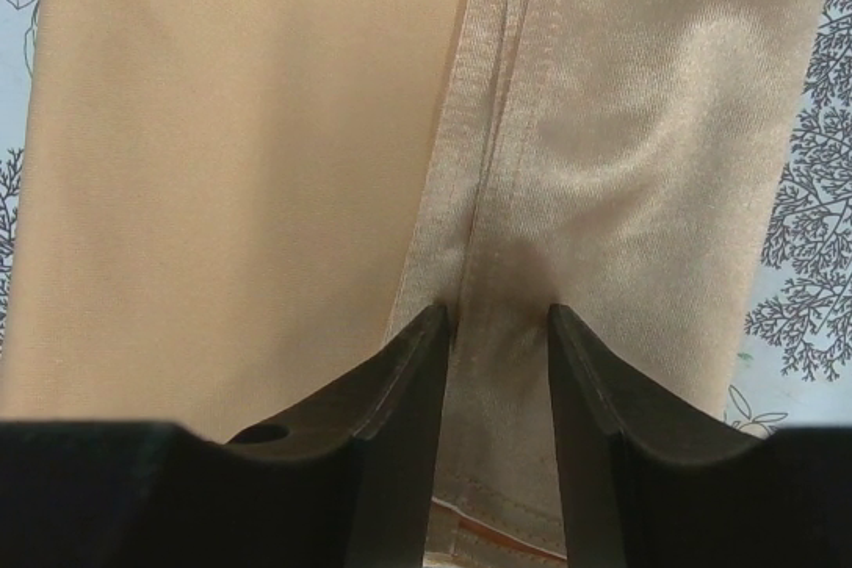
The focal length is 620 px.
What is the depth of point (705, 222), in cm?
14.5
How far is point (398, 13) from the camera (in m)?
0.141
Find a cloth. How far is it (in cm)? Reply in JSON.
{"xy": [235, 226], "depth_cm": 14.7}
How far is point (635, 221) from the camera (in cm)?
14.4
